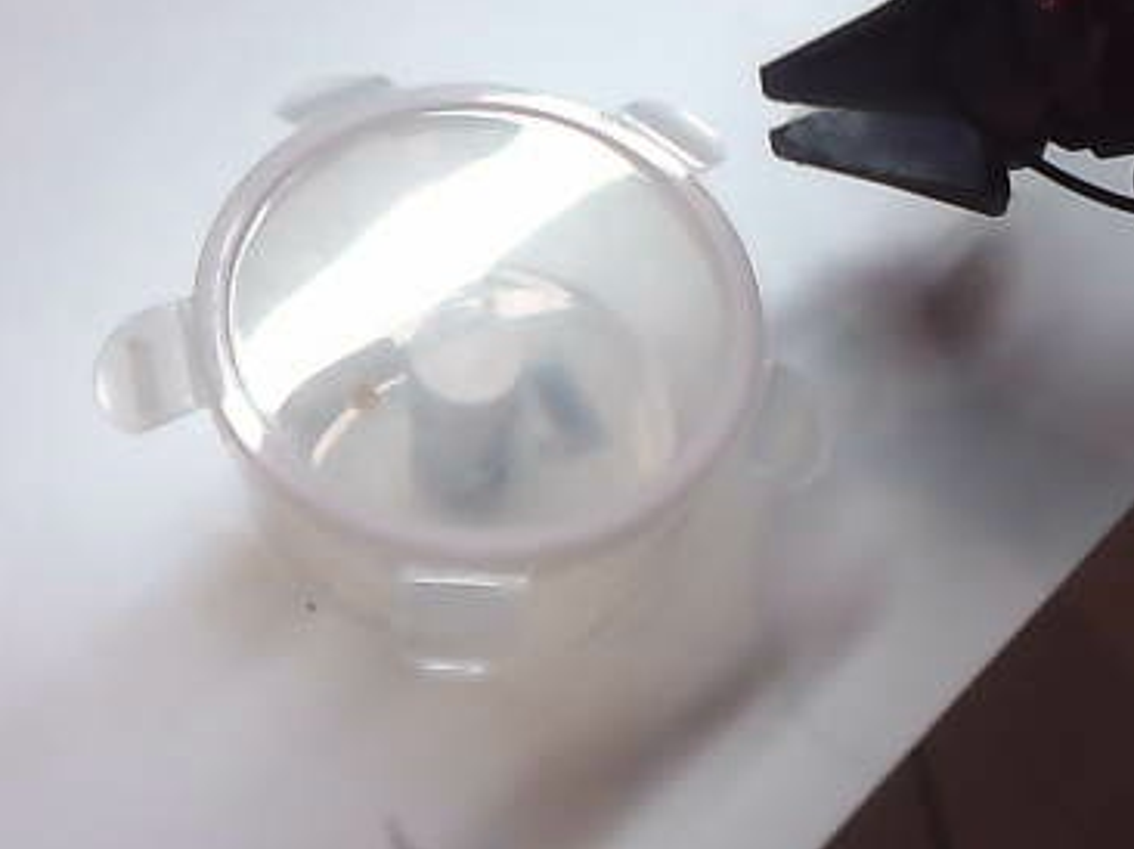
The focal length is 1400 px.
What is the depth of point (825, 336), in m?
0.500
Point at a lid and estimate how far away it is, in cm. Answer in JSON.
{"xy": [484, 314], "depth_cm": 40.1}
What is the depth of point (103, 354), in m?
0.420
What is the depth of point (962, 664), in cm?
44.6
